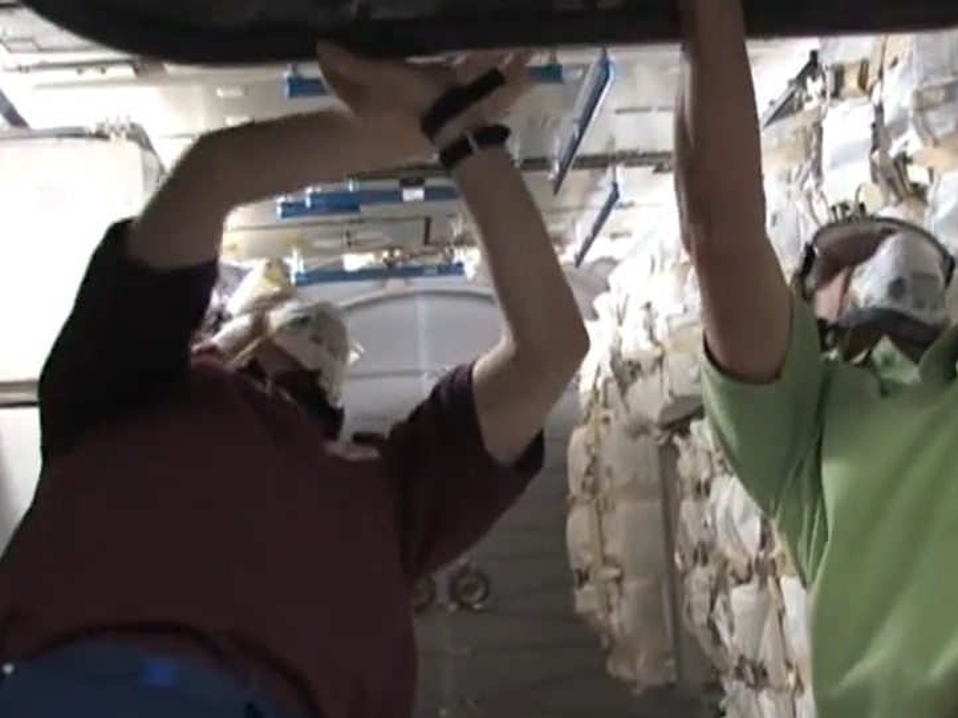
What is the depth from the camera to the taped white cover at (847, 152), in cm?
310.0
